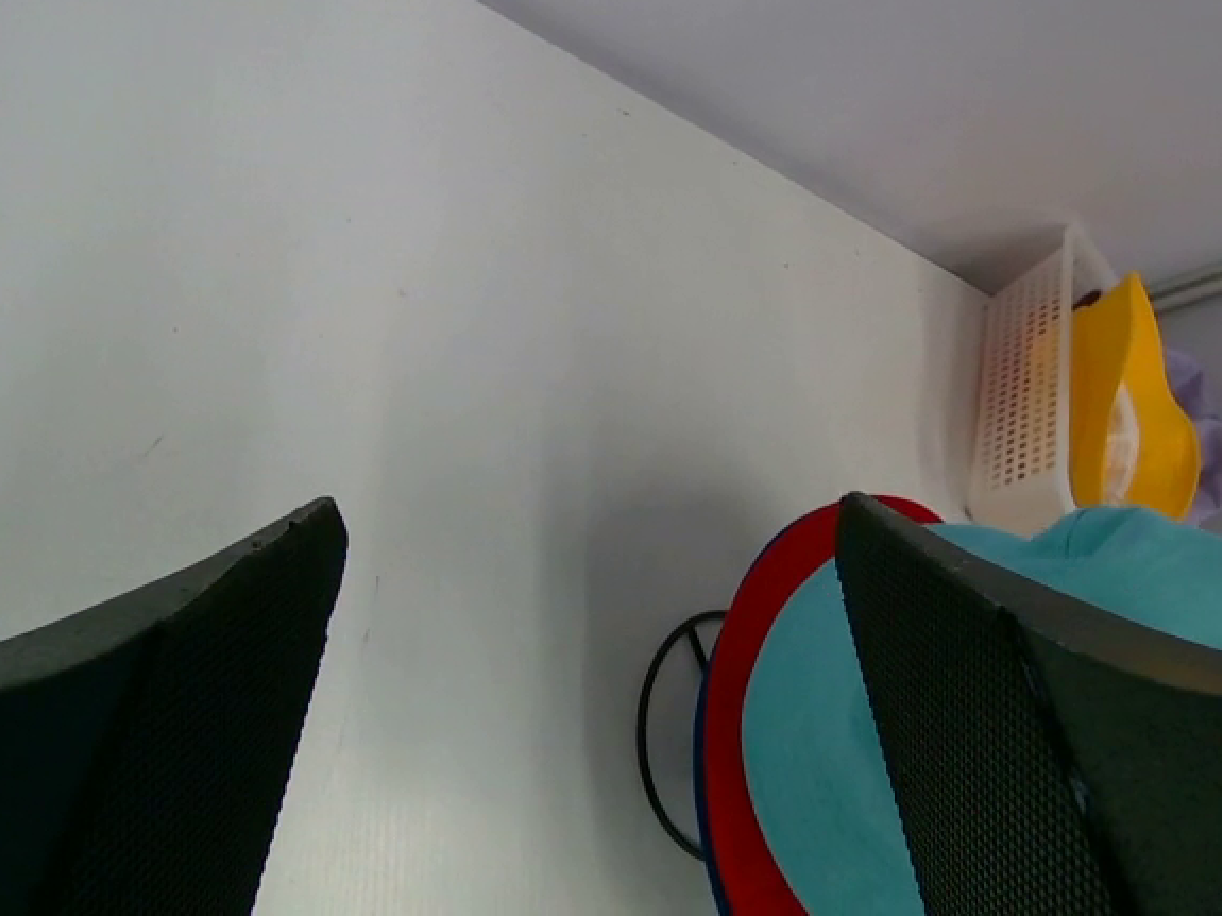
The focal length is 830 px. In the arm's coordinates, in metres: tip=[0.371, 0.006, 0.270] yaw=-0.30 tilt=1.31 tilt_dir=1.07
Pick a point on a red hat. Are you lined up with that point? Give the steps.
Red hat: at (725, 732)
Going straight down, the gripper lands at: (226, 636)
Gap right in the picture ≈ 0.187 m
Gap up in the picture ≈ -0.039 m
Picture right, in the arm's axes = (cos(yaw), sin(yaw)) = (cos(-0.30), sin(-0.30)) = (0.955, -0.296)
Picture up, in the arm's axes = (-sin(yaw), cos(yaw)) = (0.296, 0.955)
Move = gap right × picture right + gap up × picture up = 0.187 × (0.955, -0.296) + (-0.039) × (0.296, 0.955) = (0.167, -0.093) m
Target = tip + move = (0.371, 0.006) + (0.167, -0.093) = (0.538, -0.087) m
Distance to move = √(0.167² + (-0.093)²) = 0.191 m
Lined up (within 0.02 m)? 0.191 ≥ 0.02, so no
